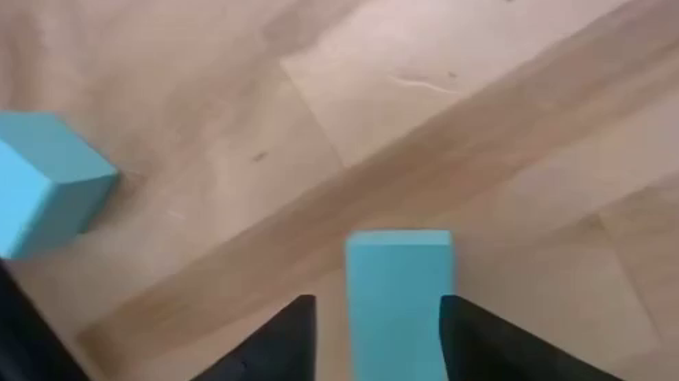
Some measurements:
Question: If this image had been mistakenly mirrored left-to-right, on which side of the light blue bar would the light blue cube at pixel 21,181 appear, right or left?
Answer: Right.

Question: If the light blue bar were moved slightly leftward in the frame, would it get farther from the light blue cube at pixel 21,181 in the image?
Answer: No.

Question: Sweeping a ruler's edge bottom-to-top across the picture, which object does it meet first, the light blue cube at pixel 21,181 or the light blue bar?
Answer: The light blue bar.

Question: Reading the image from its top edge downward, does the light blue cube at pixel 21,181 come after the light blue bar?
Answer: No.

